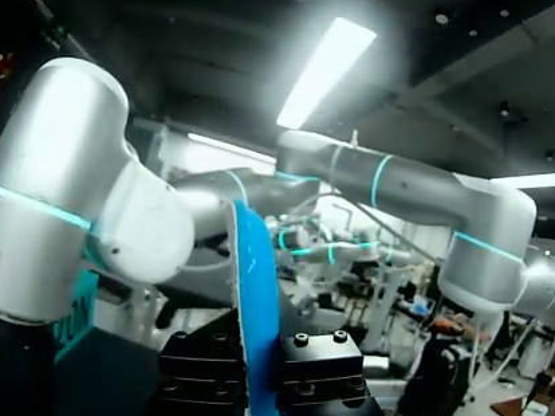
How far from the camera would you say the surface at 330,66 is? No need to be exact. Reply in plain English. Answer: The surface at 330,66 appears at a camera distance of 1.9 m.
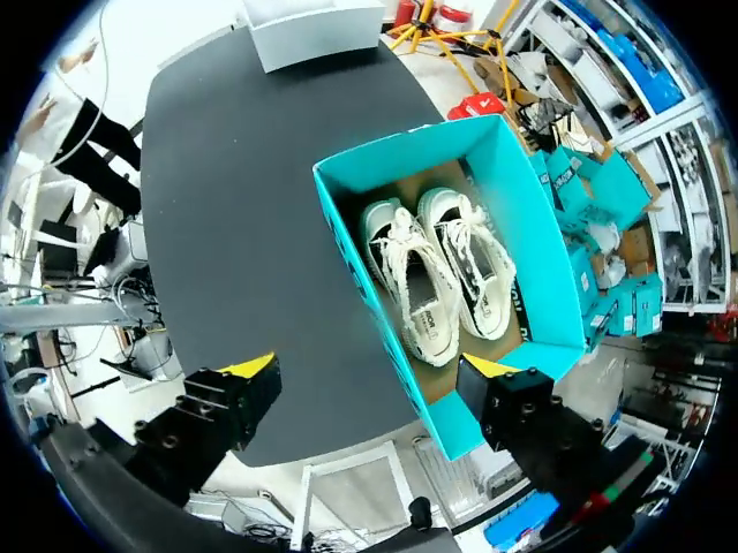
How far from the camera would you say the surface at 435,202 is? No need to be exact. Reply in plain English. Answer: The surface at 435,202 appears at a camera distance of 0.3 m.
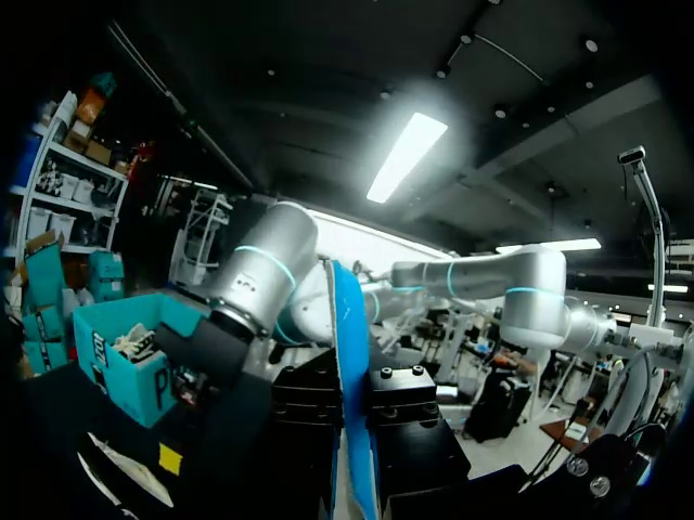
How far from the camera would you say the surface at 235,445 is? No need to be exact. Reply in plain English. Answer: The surface at 235,445 appears at a camera distance of 0.3 m.
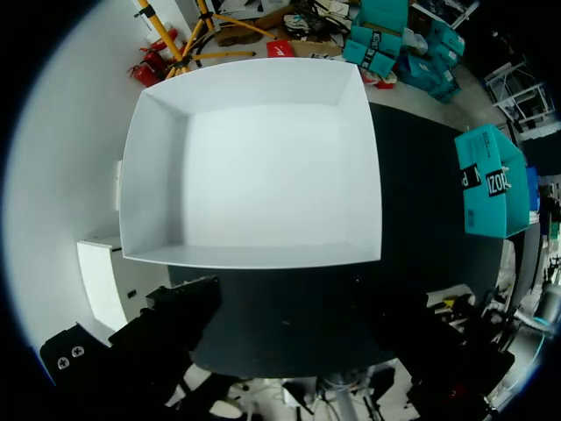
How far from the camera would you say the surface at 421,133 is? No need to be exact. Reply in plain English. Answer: The surface at 421,133 appears at a camera distance of 0.3 m.
